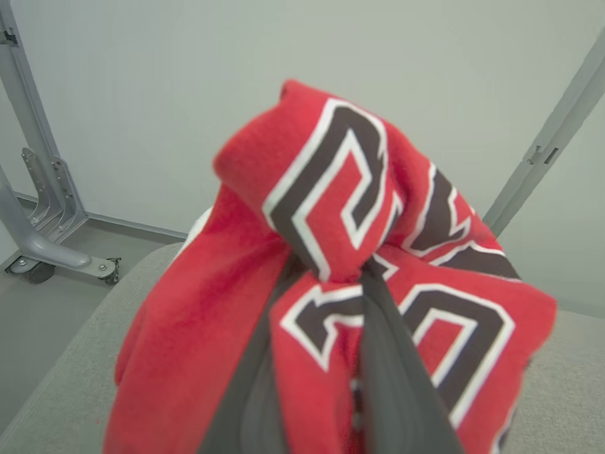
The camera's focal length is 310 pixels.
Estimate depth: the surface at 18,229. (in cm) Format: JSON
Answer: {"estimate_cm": 68.4}
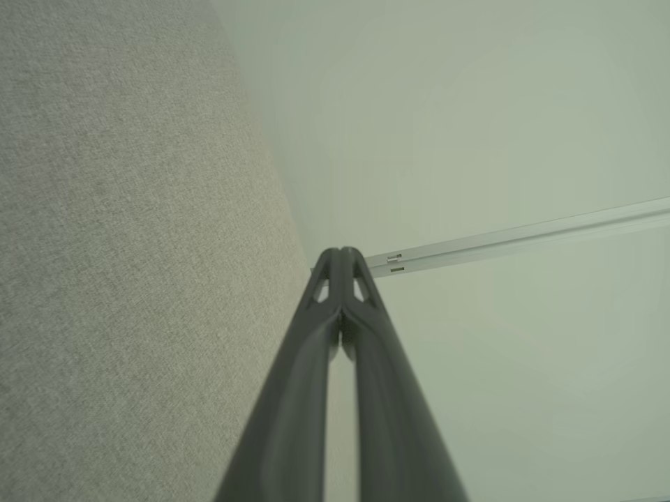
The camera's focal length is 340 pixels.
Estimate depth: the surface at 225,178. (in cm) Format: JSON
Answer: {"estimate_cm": 32.4}
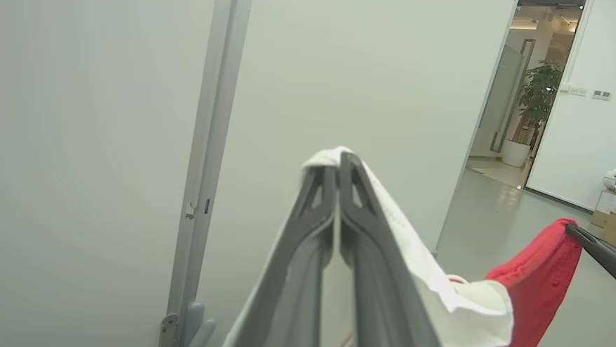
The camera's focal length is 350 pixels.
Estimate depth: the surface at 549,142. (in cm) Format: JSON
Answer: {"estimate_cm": 358.9}
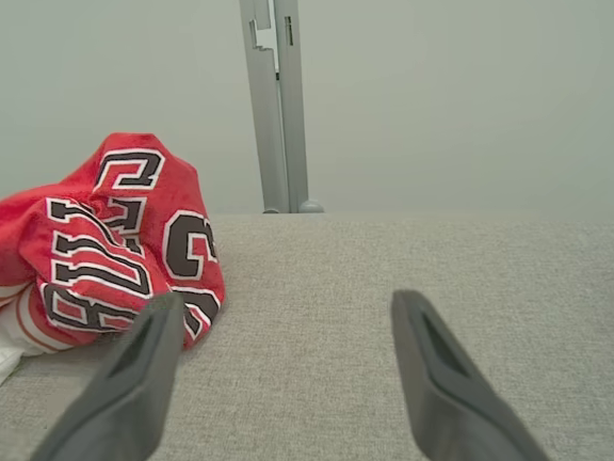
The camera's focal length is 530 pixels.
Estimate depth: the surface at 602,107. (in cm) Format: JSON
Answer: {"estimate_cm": 71.1}
